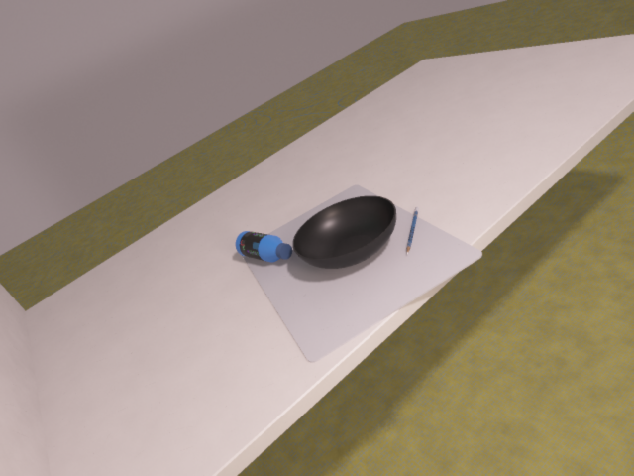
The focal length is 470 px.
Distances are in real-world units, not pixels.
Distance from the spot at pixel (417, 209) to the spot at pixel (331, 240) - 169 mm
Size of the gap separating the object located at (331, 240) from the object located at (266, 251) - 26 mm
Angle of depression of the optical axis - 28 degrees
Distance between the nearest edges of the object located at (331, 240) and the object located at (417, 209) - 29 mm
